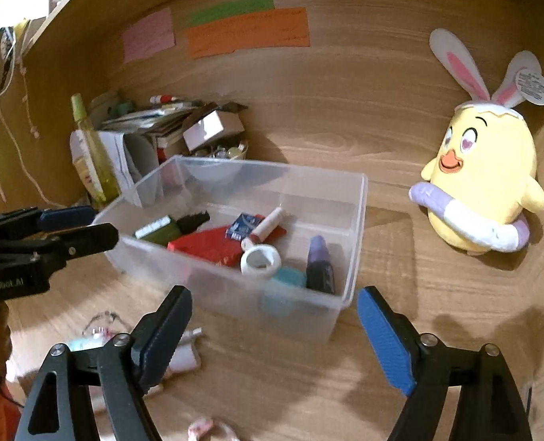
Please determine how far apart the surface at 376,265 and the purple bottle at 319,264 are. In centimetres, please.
around 7.4 cm

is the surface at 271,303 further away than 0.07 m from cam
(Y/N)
Y

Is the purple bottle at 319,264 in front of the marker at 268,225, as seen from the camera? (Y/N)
Y

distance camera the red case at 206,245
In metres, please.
around 0.247 m

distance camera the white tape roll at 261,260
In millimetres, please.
around 231 mm

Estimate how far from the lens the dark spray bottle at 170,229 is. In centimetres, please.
around 25.3 cm

